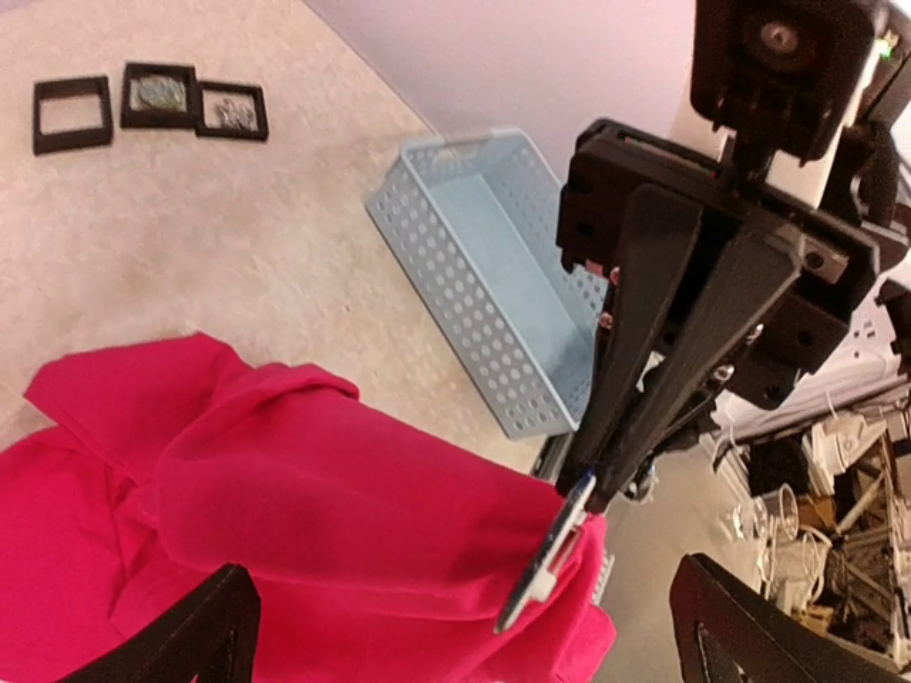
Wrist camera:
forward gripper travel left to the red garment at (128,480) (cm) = 12.6
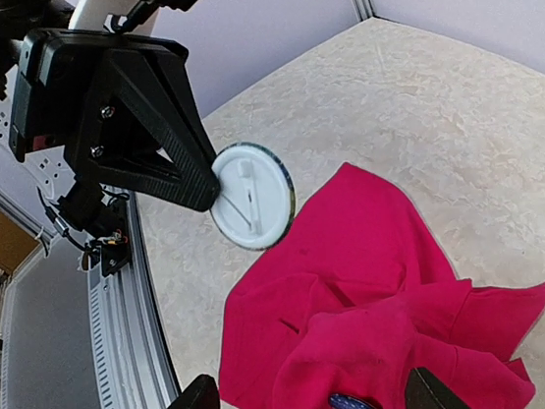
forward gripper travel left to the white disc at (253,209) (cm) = 5.2
